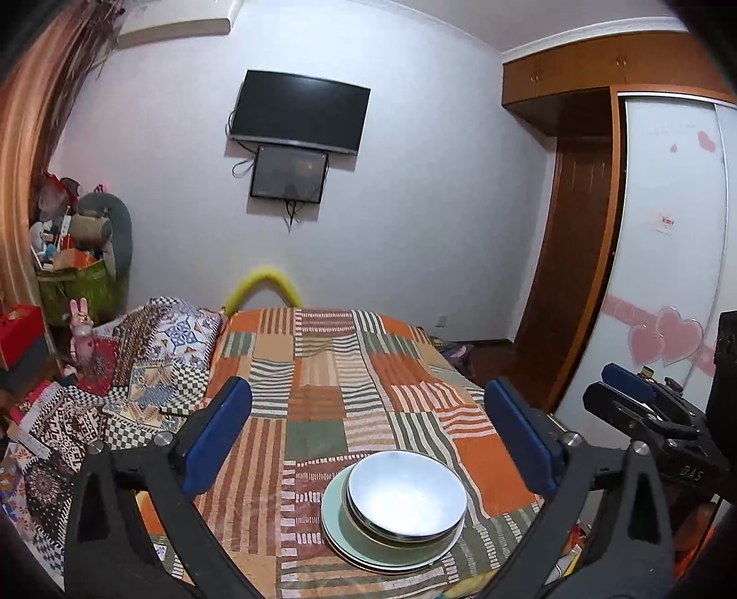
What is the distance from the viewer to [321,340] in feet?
2.86

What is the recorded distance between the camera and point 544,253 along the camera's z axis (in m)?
2.11

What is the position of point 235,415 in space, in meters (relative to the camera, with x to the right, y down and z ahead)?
(-0.051, 0.045, 0.093)

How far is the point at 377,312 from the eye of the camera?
1.92 m

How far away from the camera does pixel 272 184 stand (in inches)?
53.73

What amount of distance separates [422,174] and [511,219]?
91.2 centimetres

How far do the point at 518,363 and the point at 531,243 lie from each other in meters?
1.08

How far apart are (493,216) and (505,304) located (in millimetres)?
827

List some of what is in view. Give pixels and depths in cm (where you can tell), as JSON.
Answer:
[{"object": "grey plush", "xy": [114, 230]}, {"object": "green bowl", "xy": [357, 536]}, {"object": "pale green plate", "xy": [333, 511], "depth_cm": 29.0}, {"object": "patchwork striped bedspread", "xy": [322, 382], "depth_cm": 63.7}]

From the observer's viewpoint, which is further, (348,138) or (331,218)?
(331,218)

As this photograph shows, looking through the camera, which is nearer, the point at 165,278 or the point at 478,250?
the point at 165,278

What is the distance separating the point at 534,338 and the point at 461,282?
34.45 inches

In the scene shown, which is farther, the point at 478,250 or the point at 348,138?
the point at 478,250

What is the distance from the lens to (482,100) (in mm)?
1616

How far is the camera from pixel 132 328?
67.4cm

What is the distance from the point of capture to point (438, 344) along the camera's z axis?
1.79m

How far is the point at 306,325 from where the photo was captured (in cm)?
92.3

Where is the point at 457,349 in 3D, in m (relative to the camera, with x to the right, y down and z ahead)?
(0.577, 0.332, 1.774)
